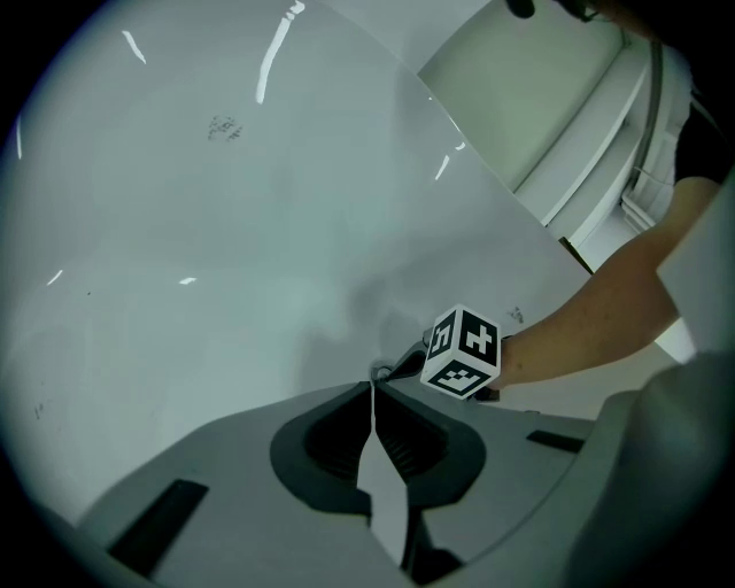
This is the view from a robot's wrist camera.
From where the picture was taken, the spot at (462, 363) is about 15.1 cm away.
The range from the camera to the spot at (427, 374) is 17.2 cm.
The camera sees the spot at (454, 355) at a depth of 15.2 cm.
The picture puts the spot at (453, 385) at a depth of 17.0 cm.
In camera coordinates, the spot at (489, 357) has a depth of 15.5 cm.
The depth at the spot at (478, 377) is 15.3 cm.
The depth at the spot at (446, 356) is 15.6 cm.
